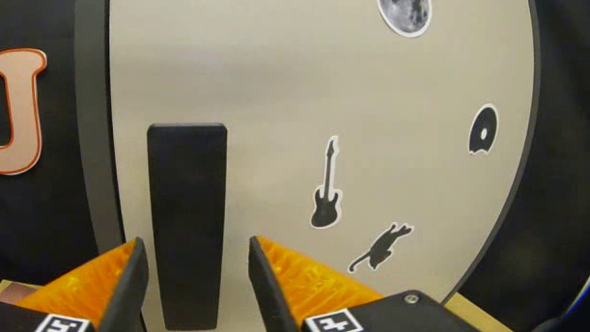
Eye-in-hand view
**Who is nearer to the camera, point (55, 63) or point (110, 69)?**
Point (110, 69).

**Please determine how far apart point (110, 69) and point (55, 63) are. Give it in inches. No need to be exact.**
18 inches.

**Work out whether point (87, 15) or point (33, 112) is the more distant one.**
Point (33, 112).

**What's the depth of point (27, 3) in this frame? Give it in inches. No need to be exact.**
14 inches.

**How far does point (33, 112) sit from point (322, 105)? Give it in inches. No need to be exact.**
22 inches.

**Tell me the distance from the camera to point (322, 105). Give it in inches. No need to be exact.**
6 inches.

**What's the depth of point (14, 98) in this frame? Give it in inches. No need to be exact.**
16 inches.

**Can you measure point (27, 3) to point (87, 15)? Give it in inches. No need to be exact.**
21 inches.

